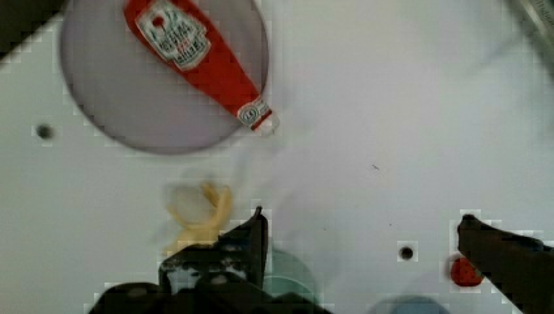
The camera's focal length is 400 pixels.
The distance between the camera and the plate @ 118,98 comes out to 48.1cm.
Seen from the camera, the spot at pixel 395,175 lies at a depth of 51.1cm.
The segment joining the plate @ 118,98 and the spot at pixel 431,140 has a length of 39.0cm.
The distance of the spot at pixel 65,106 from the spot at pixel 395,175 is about 42.4cm.
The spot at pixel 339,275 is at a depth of 49.5cm.
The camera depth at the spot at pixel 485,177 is 50.4cm.
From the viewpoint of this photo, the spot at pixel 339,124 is 51.7cm away.
